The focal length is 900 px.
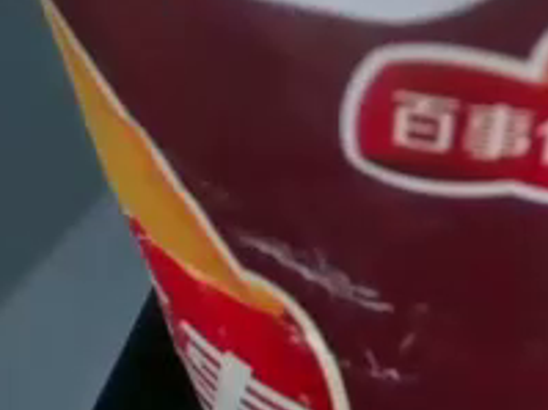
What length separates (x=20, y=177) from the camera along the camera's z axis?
45.5 cm

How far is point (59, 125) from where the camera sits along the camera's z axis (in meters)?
0.487

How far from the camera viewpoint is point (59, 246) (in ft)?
1.400

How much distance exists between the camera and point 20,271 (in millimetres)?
411

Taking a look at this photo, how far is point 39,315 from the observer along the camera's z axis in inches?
15.58
